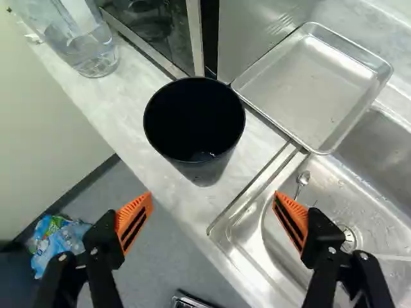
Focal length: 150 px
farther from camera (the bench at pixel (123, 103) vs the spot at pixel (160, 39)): The bench at pixel (123, 103).
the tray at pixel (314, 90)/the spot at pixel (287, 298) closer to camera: The spot at pixel (287, 298).
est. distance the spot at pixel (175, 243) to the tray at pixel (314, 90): 91.4 centimeters.
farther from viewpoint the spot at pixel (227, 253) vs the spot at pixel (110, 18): The spot at pixel (110, 18).
